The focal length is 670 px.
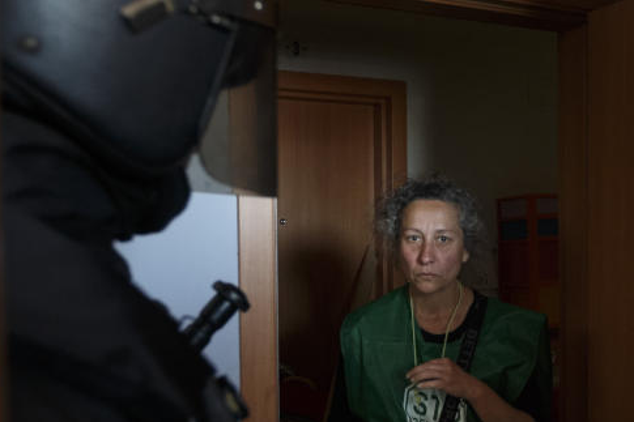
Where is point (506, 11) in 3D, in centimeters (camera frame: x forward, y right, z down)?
(172, 50, -53)

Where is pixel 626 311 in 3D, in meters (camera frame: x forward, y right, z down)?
(1.58, 0.77, 0.25)

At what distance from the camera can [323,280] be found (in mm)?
2977

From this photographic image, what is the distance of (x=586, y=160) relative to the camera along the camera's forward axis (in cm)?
178

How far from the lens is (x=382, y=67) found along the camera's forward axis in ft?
9.65

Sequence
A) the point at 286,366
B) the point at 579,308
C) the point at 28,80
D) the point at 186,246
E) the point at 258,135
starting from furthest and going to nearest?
the point at 286,366 > the point at 579,308 > the point at 186,246 > the point at 258,135 > the point at 28,80

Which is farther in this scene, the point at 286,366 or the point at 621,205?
the point at 286,366

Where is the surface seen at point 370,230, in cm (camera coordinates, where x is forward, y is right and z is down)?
(303, 25, 9)

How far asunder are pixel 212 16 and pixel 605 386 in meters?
1.51

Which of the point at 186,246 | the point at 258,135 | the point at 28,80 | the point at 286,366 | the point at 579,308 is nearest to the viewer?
the point at 28,80

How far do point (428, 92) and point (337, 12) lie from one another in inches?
21.0

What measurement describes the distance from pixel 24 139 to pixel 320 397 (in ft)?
7.64

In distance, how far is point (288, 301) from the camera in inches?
115

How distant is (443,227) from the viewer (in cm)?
161

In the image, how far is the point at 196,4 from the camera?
56 centimetres

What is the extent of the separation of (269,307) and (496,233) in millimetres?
1941

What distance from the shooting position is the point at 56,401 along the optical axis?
477mm

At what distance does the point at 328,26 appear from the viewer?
287cm

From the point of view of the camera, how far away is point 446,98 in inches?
120

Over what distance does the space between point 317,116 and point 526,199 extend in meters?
1.03

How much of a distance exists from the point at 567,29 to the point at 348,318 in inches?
40.3

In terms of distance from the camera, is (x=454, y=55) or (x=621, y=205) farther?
(x=454, y=55)
